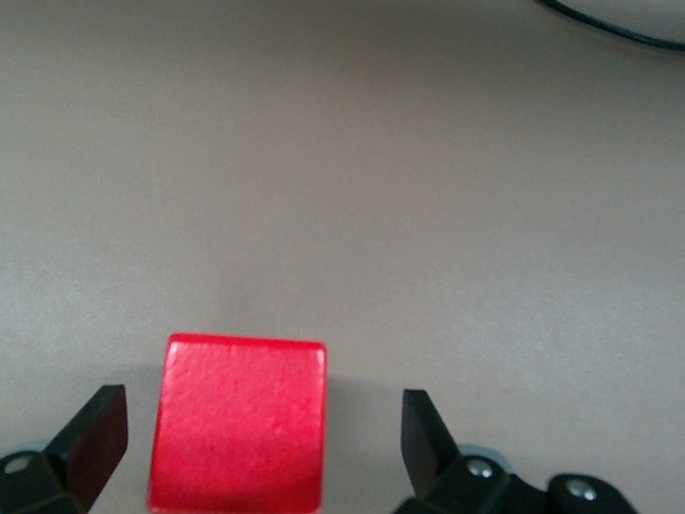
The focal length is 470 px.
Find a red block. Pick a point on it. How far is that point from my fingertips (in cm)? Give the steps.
Where the fingertips would meet: at (269, 400), depth ≈ 16.4 cm
Red block: at (239, 433), depth ≈ 13.9 cm
Forward = object depth − fingertip depth = 13.9 − 16.4 = -2.5 cm
Right of the fingertips ≈ -0.7 cm
Down from the fingertips ≈ 0.1 cm
Straight-line distance = √(forward² + right² + down²) = √((-2.5)² + (-0.7)² + 0.1²) = 2.6 cm
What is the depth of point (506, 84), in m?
0.31
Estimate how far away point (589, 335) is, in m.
0.26
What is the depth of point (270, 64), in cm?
29.3
